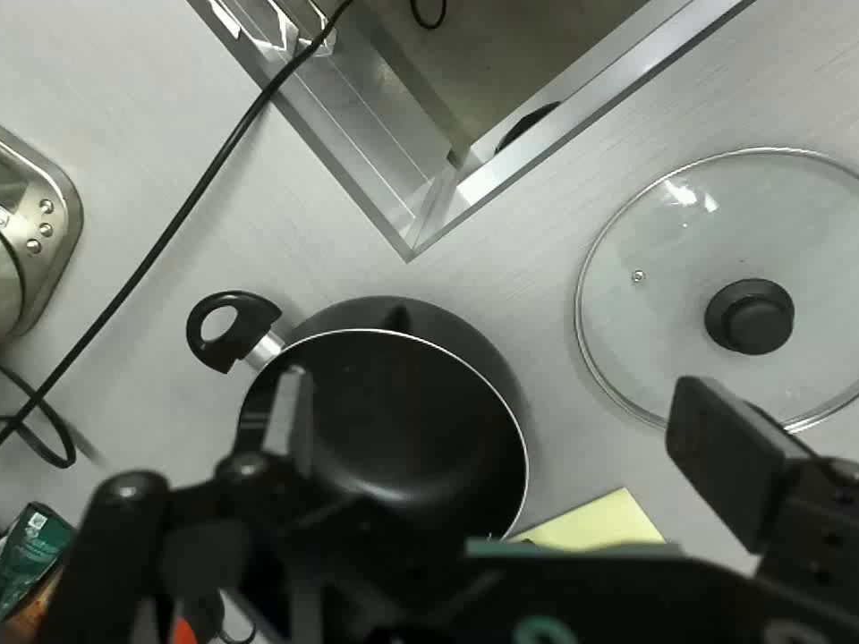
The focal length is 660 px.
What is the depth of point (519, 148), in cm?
54.0
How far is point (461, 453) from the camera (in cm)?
62.7
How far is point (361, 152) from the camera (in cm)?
59.8
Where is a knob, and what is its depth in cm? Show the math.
Location: (751, 305)
Edge pixels: (749, 279), (749, 354)
Size in pixels = 354 - 279 = 75 px
True size ≈ 5.6 cm
Depth = focal length × true size / size in pixels = 660 × 5.6 / 75 = 49.3 cm
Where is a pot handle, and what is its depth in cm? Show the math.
Location: (217, 351)
Edge pixels: (190, 348), (274, 305)
Size in pixels = √((274 - 190)² + (348 - 305)²) = 94 px
True size ≈ 7.6 cm
Depth = focal length × true size / size in pixels = 660 × 7.6 / 94 = 53.4 cm
